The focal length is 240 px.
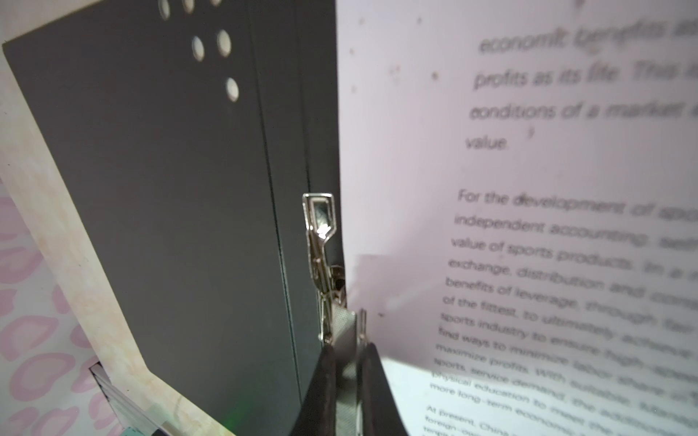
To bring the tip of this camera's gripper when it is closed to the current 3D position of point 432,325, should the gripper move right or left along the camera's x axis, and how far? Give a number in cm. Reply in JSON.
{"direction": "right", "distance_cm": 3.4}

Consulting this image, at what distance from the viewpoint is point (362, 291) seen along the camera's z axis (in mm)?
99

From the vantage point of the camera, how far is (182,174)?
12.6 cm

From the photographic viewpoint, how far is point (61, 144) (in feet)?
0.595

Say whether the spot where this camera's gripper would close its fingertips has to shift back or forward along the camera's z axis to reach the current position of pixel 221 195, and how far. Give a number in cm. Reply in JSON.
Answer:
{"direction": "forward", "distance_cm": 2.3}

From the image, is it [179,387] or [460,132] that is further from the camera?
[179,387]

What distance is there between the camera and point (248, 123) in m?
0.096

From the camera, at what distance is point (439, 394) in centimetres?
10.0

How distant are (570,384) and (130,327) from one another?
363mm

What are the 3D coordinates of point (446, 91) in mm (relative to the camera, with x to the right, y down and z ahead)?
(26, -31, 64)

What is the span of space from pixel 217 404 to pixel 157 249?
149mm

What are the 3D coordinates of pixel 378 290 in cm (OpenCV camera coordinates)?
(1.3, 2.7, 9.6)

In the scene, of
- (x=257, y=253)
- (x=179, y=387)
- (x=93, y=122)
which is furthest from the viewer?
(x=179, y=387)

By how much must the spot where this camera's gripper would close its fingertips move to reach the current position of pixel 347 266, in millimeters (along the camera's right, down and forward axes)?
(1, -33, 4)

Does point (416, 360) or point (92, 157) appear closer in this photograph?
point (416, 360)

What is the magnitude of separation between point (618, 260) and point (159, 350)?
13.20 inches

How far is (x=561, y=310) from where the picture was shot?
0.074 m

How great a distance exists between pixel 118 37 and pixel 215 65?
6.5 centimetres

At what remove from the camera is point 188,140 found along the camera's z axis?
0.377 feet

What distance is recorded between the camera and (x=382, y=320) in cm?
9.9

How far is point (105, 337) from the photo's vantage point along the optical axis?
1.108 ft

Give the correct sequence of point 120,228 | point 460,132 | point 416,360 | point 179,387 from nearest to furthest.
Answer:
point 460,132 → point 416,360 → point 120,228 → point 179,387

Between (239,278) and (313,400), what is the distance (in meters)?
0.086

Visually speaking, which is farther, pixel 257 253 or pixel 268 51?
pixel 257 253

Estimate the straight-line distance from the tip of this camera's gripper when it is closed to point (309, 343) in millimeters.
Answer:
38

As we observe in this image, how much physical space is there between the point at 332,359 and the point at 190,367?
20.9cm

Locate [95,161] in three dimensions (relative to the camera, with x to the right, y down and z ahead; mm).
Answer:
(-172, -37, 167)
